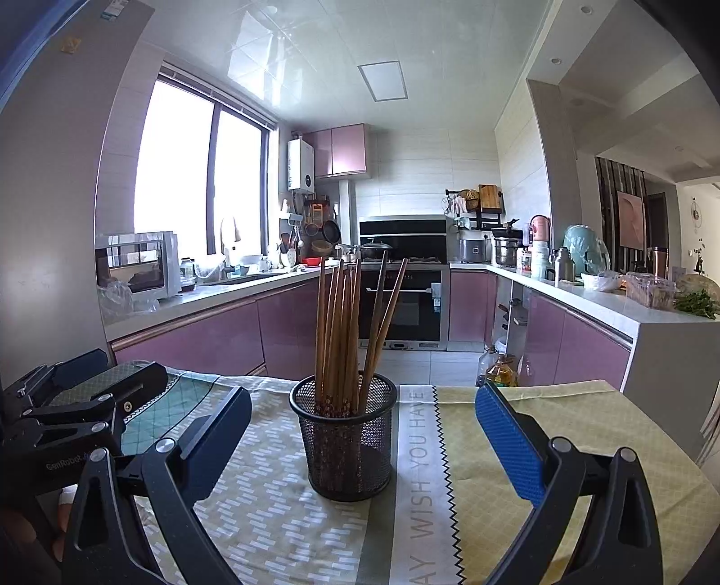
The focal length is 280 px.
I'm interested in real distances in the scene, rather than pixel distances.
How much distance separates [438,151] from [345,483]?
3.098 metres

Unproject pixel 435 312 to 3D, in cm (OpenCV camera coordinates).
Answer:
(64.8, 0.9, 237.2)

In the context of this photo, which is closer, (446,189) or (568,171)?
(568,171)

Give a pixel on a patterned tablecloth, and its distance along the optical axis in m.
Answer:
(279, 504), 0.197 m

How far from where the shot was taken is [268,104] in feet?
5.957

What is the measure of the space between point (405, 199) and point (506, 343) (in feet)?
5.924

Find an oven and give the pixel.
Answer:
(401, 302)

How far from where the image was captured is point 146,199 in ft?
3.555

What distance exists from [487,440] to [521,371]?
1253 millimetres

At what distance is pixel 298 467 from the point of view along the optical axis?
0.249 meters

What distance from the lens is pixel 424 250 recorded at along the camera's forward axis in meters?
2.662

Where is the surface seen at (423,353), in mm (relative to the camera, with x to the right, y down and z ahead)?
(552, 375, 2418)

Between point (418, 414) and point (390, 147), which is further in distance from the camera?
point (390, 147)

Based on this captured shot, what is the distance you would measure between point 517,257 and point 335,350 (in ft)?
6.407

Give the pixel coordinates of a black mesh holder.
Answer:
[347, 443]

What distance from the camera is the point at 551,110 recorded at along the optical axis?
3.832ft

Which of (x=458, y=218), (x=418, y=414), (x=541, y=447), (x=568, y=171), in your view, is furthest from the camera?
(x=458, y=218)

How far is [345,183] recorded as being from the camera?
2763mm

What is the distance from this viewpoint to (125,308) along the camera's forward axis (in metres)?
0.544

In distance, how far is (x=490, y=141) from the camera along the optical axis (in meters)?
2.354
